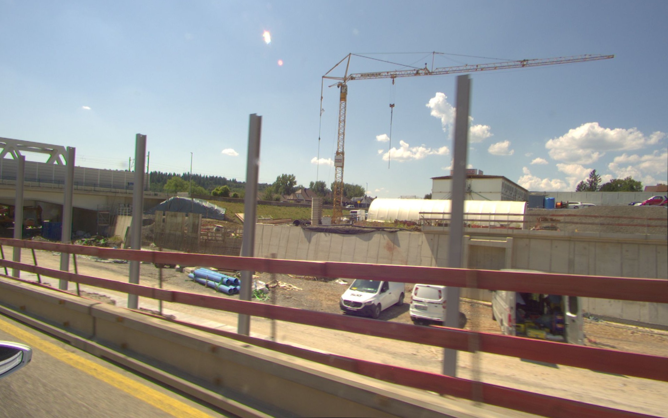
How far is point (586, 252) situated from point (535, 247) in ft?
9.38

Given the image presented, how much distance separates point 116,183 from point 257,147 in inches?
2970

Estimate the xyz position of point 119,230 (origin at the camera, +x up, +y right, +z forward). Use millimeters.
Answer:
(-2343, -34291, 54534)

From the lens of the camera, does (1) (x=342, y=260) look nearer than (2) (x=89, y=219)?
Yes

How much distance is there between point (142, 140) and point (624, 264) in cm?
2670

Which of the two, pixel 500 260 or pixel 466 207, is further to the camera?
pixel 500 260

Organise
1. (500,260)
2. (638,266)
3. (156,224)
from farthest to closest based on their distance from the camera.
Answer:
(156,224) → (500,260) → (638,266)

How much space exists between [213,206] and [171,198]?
7753 mm

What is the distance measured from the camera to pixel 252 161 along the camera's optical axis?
8496mm

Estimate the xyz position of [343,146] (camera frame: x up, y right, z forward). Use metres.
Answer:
(9.86, 1.43, 50.87)

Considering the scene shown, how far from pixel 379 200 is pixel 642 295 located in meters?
47.6

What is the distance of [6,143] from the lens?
65696 mm

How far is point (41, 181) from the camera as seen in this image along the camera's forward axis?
204 ft

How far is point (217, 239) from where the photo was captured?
45.5 metres

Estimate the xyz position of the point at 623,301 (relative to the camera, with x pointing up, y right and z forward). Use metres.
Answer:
(-5.03, 17.58, 20.74)

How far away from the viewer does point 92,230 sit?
62.0 metres

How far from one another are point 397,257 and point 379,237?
2357 millimetres

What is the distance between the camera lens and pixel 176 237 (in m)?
47.3

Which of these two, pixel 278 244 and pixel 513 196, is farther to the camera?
pixel 513 196

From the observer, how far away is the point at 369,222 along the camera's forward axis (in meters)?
63.6

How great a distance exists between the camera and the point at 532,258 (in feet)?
77.6

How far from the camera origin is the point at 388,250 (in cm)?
2910

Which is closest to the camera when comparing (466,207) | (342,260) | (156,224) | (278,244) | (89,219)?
(466,207)
